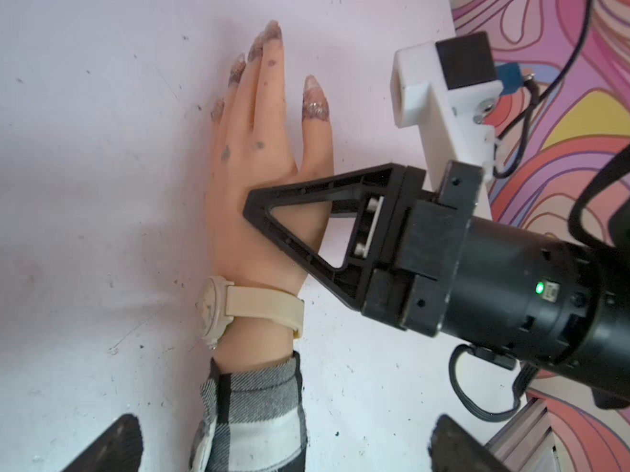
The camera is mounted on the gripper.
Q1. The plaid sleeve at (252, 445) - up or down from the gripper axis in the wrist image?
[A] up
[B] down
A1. [B]

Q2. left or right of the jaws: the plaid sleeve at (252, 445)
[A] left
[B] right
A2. [A]

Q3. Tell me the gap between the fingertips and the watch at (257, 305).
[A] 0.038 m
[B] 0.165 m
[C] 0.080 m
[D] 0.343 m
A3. [C]

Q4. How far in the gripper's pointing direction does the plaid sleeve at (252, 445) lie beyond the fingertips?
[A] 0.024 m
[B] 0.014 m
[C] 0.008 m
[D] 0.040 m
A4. [D]

